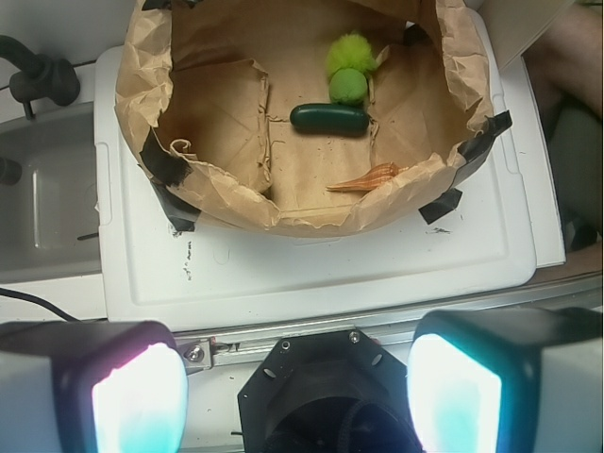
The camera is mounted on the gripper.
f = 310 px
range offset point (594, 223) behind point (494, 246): 16.4 cm
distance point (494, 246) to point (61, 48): 48.4 cm
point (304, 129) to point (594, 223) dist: 50.7 cm
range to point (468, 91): 20.2 cm
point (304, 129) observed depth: 30.1 cm
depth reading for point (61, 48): 30.3 cm
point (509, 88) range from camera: 30.3 cm
